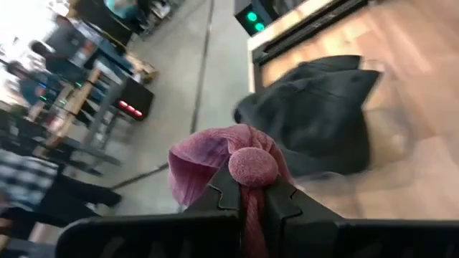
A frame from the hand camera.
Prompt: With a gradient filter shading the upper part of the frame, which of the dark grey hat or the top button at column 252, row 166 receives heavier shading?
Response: the dark grey hat

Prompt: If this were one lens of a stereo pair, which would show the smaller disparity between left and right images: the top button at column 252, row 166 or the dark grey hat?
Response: the dark grey hat

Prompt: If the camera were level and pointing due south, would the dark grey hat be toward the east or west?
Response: west

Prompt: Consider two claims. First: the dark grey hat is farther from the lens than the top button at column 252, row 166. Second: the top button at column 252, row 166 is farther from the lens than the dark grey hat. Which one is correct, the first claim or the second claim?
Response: the first claim

